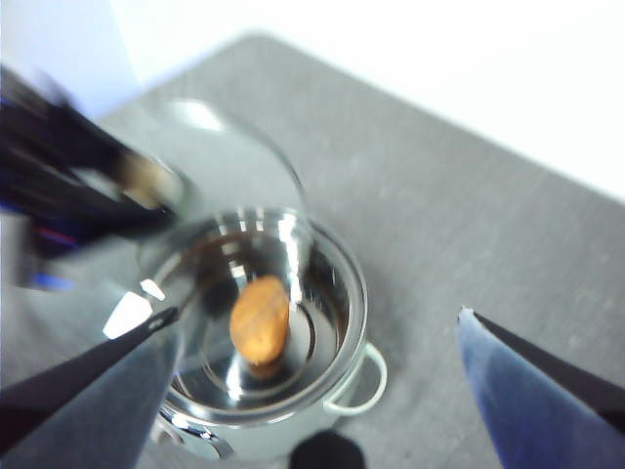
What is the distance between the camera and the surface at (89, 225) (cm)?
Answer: 28.5 centimeters
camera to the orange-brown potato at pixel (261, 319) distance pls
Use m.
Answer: 0.464 meters
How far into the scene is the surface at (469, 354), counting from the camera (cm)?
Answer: 12.2 centimeters
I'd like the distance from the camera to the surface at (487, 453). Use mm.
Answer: 479 millimeters
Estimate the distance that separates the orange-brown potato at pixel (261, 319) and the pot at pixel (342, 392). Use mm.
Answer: 116 millimeters
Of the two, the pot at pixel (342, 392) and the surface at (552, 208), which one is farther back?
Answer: The surface at (552, 208)
